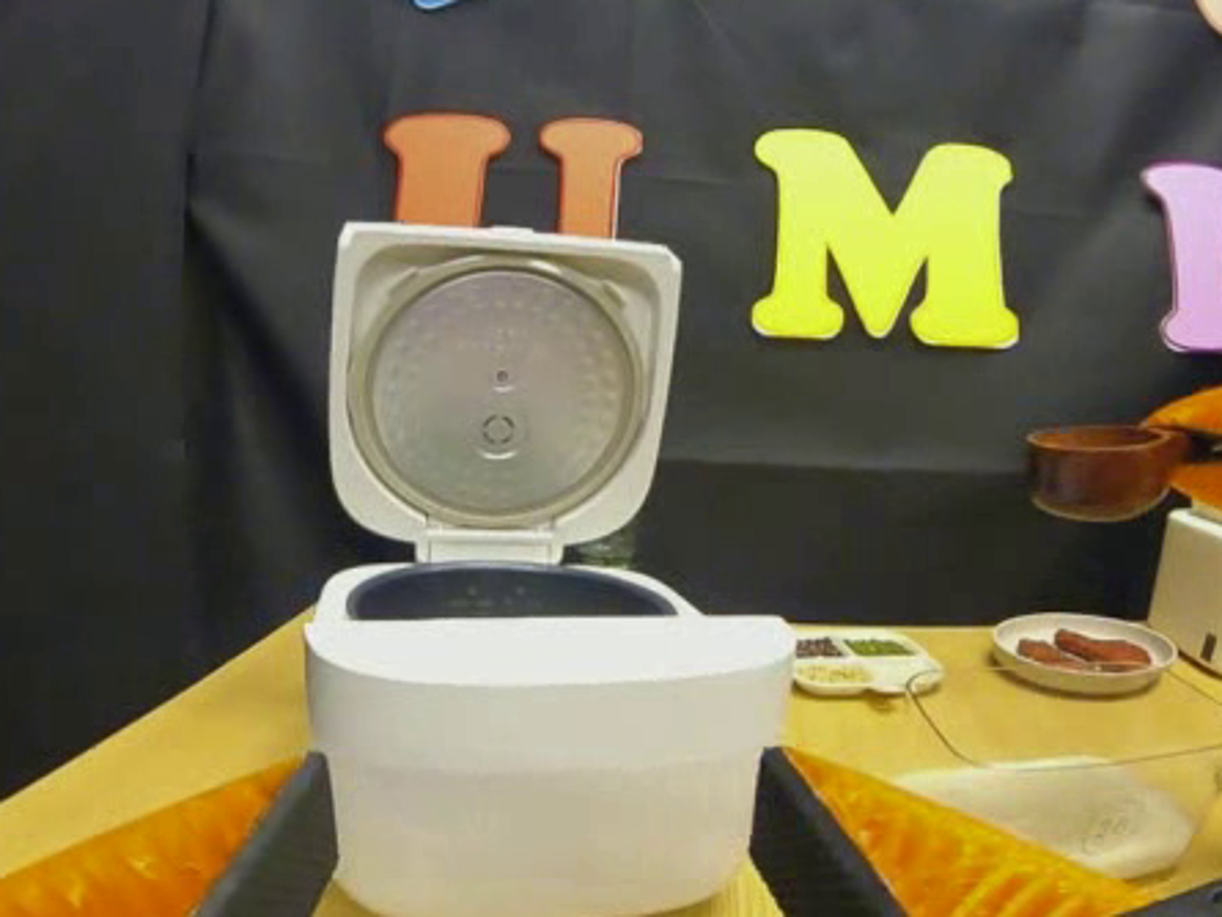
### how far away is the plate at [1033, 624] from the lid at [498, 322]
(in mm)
Just about 666 millimetres.

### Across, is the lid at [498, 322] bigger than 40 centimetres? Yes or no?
No.

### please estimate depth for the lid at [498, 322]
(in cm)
Around 54.9 centimetres.

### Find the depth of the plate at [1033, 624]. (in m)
0.793 metres.

